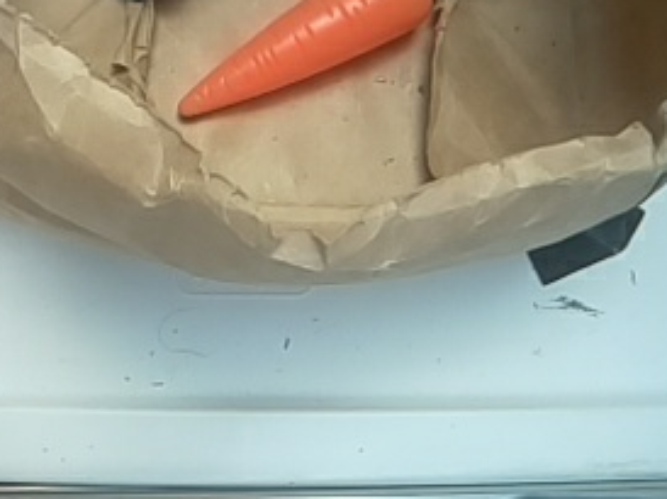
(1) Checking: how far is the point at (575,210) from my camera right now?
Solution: 18.7 centimetres
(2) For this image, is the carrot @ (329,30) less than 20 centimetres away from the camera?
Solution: No
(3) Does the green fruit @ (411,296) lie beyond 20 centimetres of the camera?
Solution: Not in the image
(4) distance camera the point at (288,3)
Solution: 29.6 centimetres
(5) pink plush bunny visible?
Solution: No
